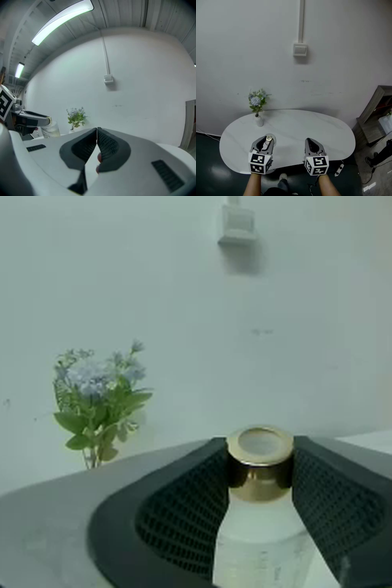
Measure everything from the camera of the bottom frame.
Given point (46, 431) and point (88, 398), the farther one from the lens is point (46, 431).
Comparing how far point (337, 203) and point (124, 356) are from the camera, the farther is point (337, 203).
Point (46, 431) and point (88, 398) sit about 24.8cm from each other.
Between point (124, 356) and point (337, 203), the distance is 77.7cm.
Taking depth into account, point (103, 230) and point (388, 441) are 83.5cm apart.
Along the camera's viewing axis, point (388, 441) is 51.3cm out.
